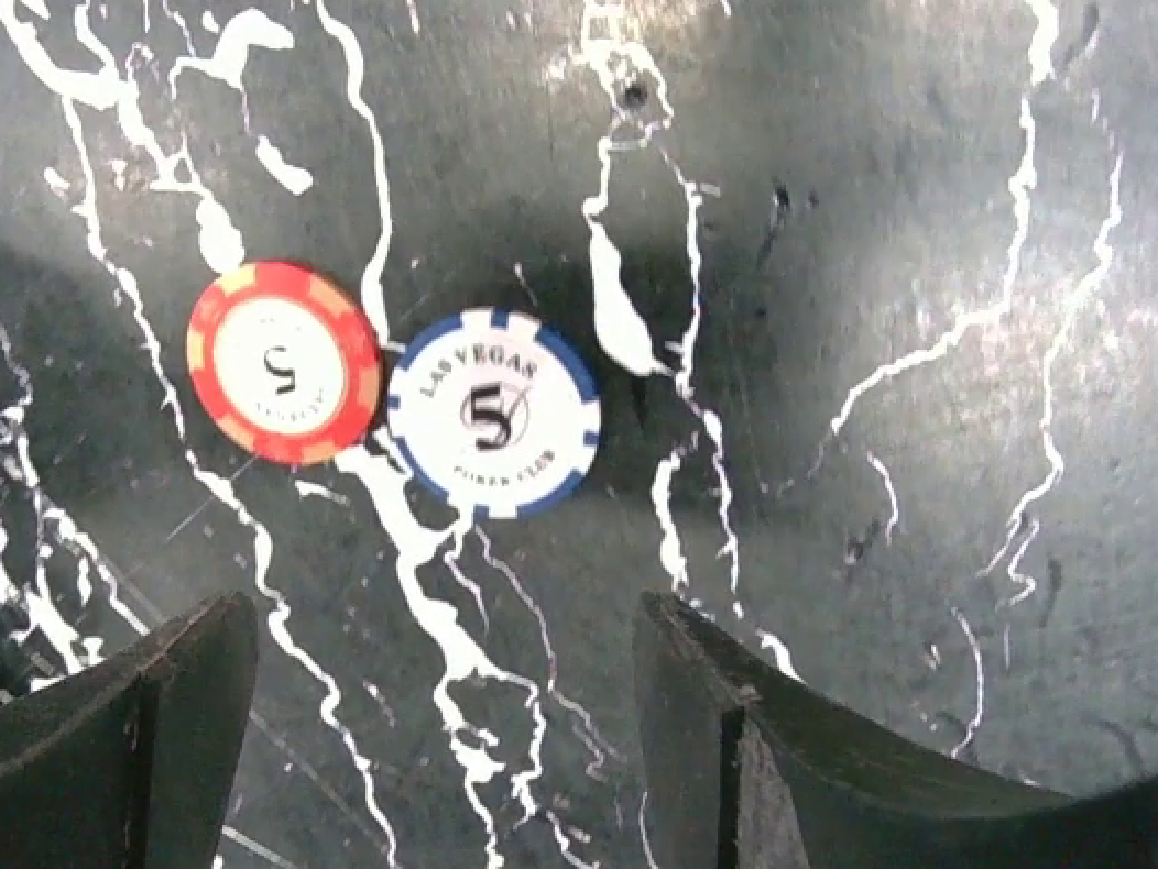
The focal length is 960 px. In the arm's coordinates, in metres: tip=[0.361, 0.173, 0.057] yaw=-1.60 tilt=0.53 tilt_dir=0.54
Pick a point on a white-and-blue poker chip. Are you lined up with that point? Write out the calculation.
White-and-blue poker chip: pixel (496, 408)
Where the gripper would land: (505, 511)
Gap right in the image ≈ -0.002 m
Gap up in the image ≈ 0.021 m
Image right, in the arm's axes = (cos(yaw), sin(yaw)) = (cos(-1.60), sin(-1.60)) = (-0.029, -1.000)
Image up, in the arm's axes = (-sin(yaw), cos(yaw)) = (1.000, -0.029)
Move = gap right · image right + gap up · image up = -0.002 · (-0.029, -1.000) + 0.021 · (1.000, -0.029) = (0.021, 0.001) m
New position = tip + move = (0.361, 0.173) + (0.021, 0.001) = (0.382, 0.174) m
Distance to move = √(0.021² + 0.001²) = 0.021 m
Lined up (within 0.02 m)? 0.021 ≥ 0.02, so no
